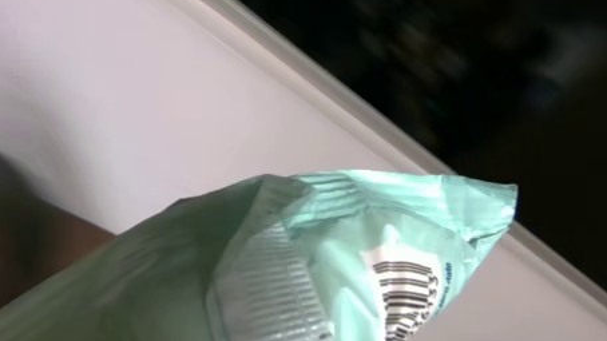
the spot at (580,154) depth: 607 millimeters
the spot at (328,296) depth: 67 millimeters
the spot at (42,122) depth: 505 millimeters
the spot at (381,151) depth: 522 millimeters
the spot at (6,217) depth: 541 millimeters
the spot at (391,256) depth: 73 millimeters
